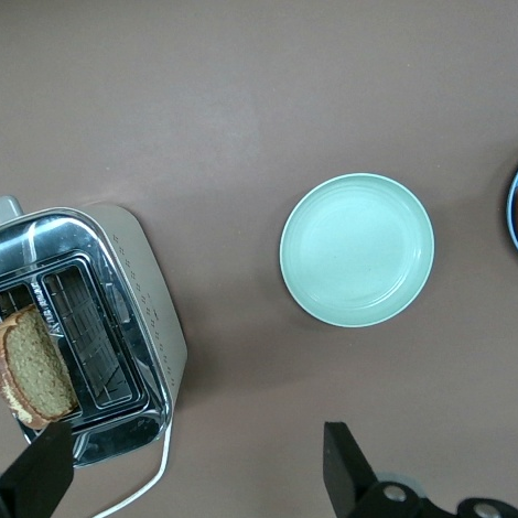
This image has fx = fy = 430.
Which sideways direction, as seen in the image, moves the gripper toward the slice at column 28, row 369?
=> Left
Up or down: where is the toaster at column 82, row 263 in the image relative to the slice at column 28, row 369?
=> Up
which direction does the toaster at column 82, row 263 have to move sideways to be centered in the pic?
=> Right
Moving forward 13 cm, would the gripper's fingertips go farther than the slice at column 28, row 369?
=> No
